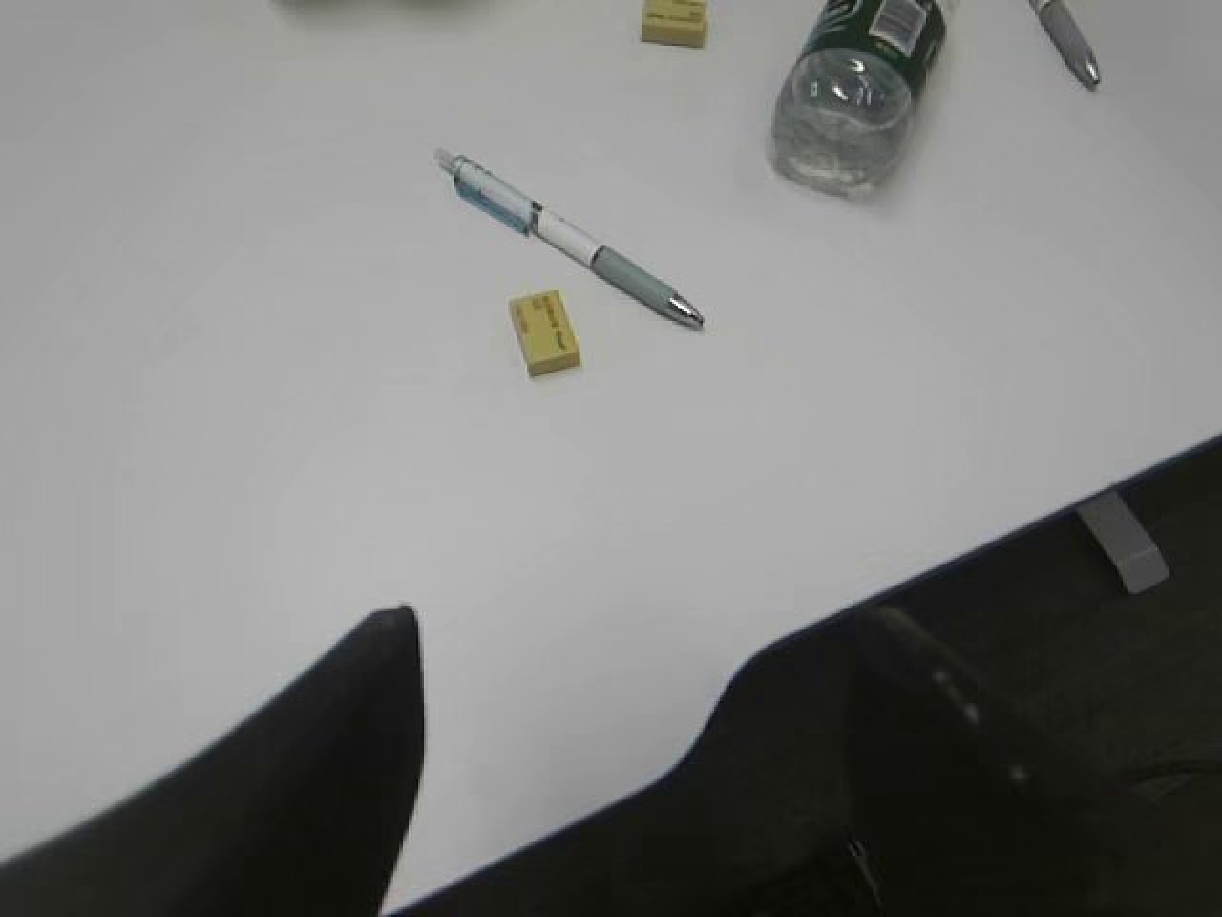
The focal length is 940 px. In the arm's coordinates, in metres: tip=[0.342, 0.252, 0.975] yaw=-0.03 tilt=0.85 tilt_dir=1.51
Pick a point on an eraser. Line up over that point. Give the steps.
Eraser: pixel (548, 335)
Spot straight below the gripper: (591, 823)
Offset right in the image ~ -0.022 m
Offset up in the image ~ 0.180 m
Image right, in the arm's axes = (cos(yaw), sin(yaw)) = (cos(-0.03), sin(-0.03)) = (1.000, -0.030)
Image up, in the arm's axes = (-sin(yaw), cos(yaw)) = (0.030, 1.000)
Move = offset right * image right + offset up * image up = -0.022 * (1.000, -0.030) + 0.180 * (0.030, 1.000) = (-0.017, 0.181) m
Target = tip + move = (0.342, 0.252) + (-0.017, 0.181) = (0.325, 0.433) m
Distance to move = sqrt((-0.017)**2 + 0.181**2) = 0.182 m
Lined up before the move (within 0.02 m)? 0.182 >= 0.02, so no
